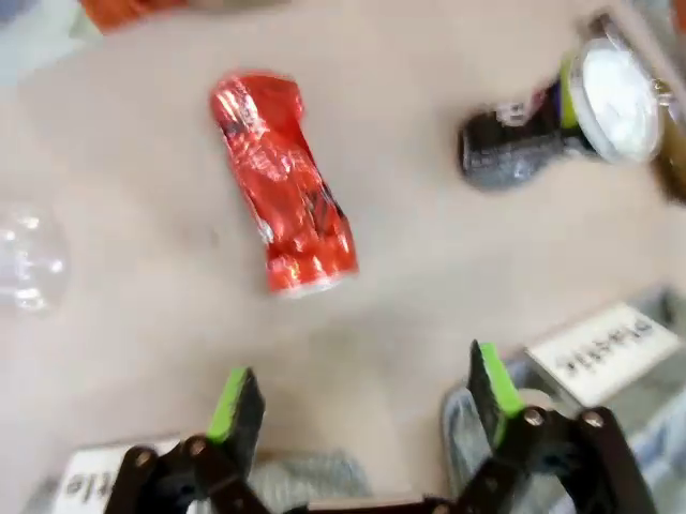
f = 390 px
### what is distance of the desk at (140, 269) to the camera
0.221 m from the camera.

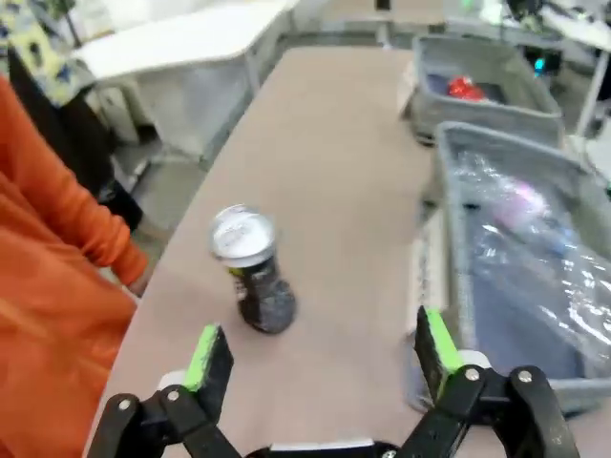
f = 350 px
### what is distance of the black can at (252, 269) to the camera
0.252 m from the camera.

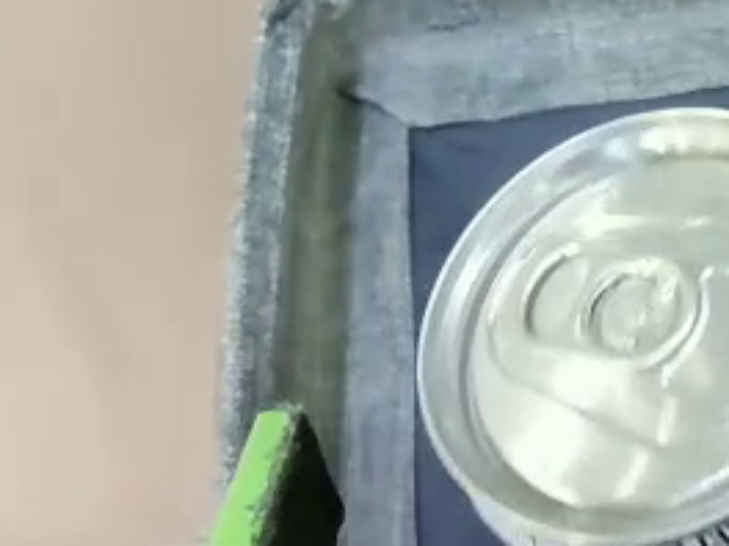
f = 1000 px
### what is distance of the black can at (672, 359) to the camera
0.125 m from the camera.

